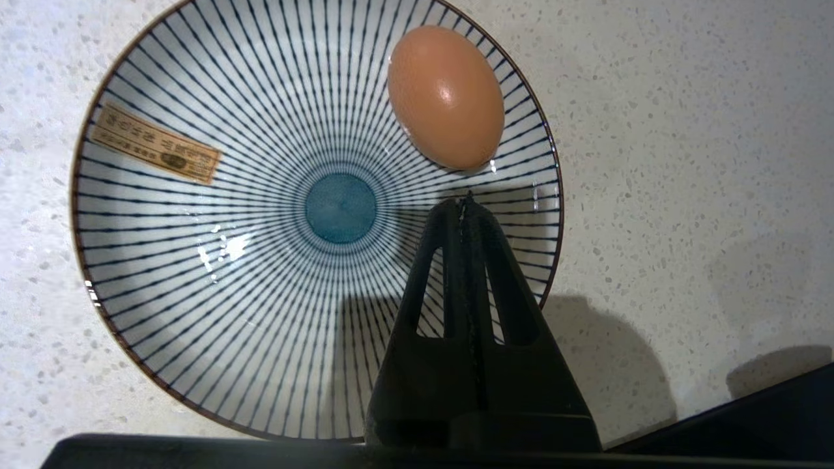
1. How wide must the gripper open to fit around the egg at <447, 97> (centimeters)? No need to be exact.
roughly 4 cm
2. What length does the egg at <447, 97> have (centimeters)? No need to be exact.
Looks like 6 cm.
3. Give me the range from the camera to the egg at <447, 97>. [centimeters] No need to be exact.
About 16 cm.
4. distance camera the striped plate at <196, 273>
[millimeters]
I'd say 165 mm.
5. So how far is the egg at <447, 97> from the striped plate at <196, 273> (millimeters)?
Somewhere around 119 mm.
